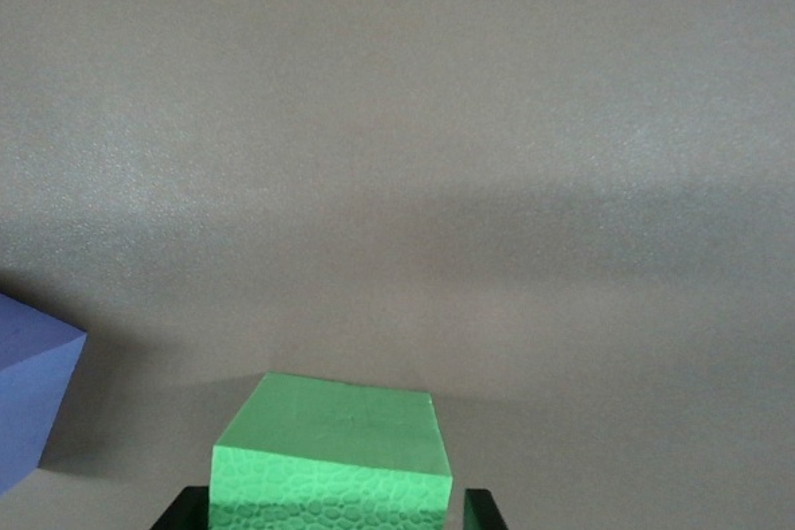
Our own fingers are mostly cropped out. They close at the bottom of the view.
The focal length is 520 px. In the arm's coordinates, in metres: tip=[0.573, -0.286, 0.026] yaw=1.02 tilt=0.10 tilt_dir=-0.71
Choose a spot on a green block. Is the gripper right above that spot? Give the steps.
Green block: pixel (330, 487)
Going straight down, the gripper lands at: (336, 525)
Gap right in the picture ≈ 0.002 m
Gap up in the picture ≈ 0.028 m
Picture right, in the arm's axes = (cos(yaw), sin(yaw)) = (cos(1.02), sin(1.02)) = (0.523, 0.852)
Picture up, in the arm's axes = (-sin(yaw), cos(yaw)) = (-0.852, 0.523)
Move = gap right · picture right + gap up · picture up = 0.002 · (0.523, 0.852) + 0.028 · (-0.852, 0.523) = (-0.023, 0.016) m
Target = tip + move = (0.573, -0.286) + (-0.023, 0.016) = (0.550, -0.270) m
Distance to move = √((-0.023)² + 0.016²) = 0.028 m
Lined up (within 0.02 m)? 0.028 ≥ 0.02, so no
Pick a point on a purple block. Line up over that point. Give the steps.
Purple block: pixel (4, 357)
Going straight down, the gripper lands at: (336, 525)
Gap right in the picture ≈ -0.094 m
Gap up in the picture ≈ 0.057 m
Picture right, in the arm's axes = (cos(yaw), sin(yaw)) = (cos(1.02), sin(1.02)) = (0.523, 0.852)
Picture up, in the arm's axes = (-sin(yaw), cos(yaw)) = (-0.852, 0.523)
Move = gap right · picture right + gap up · picture up = -0.094 · (0.523, 0.852) + 0.057 · (-0.852, 0.523) = (-0.098, -0.050) m
Target = tip + move = (0.573, -0.286) + (-0.098, -0.050) = (0.475, -0.336) m
Distance to move = √((-0.098)² + (-0.050)²) = 0.110 m
Lined up before the move (within 0.02 m)? 0.110 ≥ 0.02, so no
